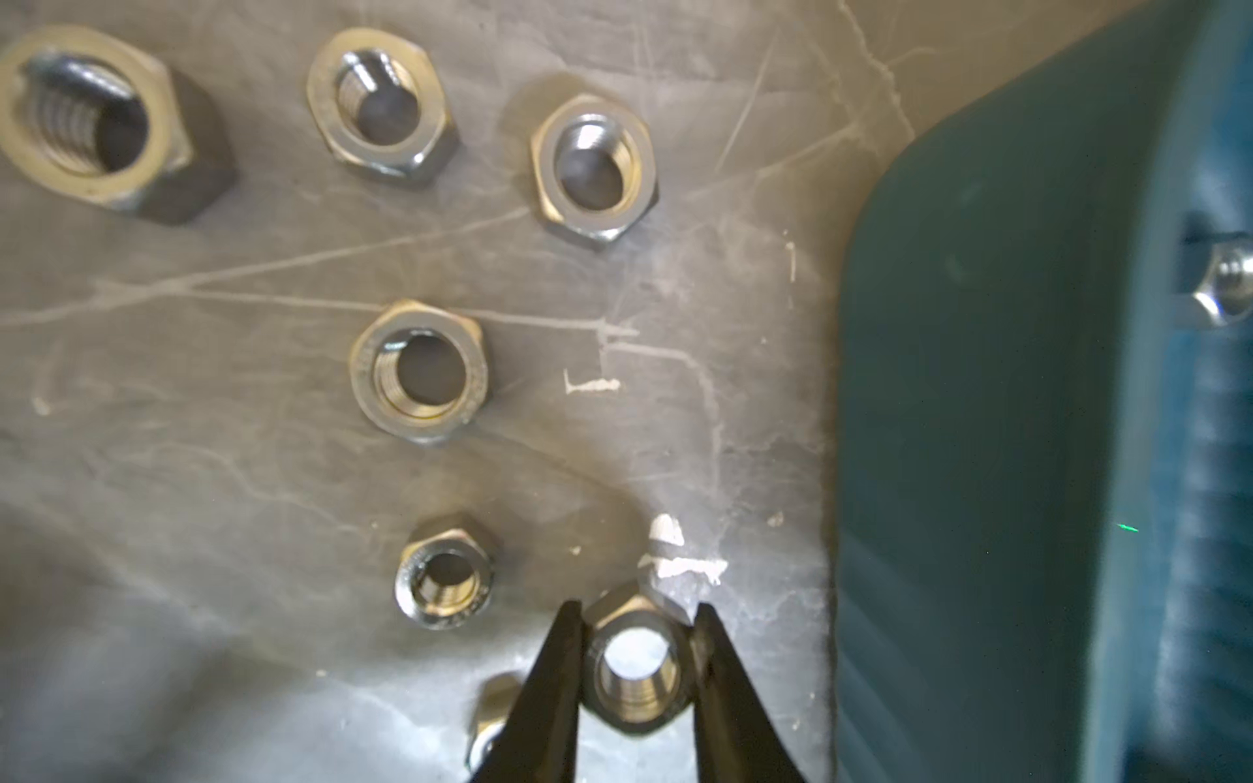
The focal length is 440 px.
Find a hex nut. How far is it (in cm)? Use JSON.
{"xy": [419, 422], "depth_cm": 8.3}
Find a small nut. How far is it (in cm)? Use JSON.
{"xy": [594, 128], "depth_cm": 8.6}
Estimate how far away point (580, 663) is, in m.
0.082
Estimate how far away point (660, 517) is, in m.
0.108
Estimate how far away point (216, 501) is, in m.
0.087
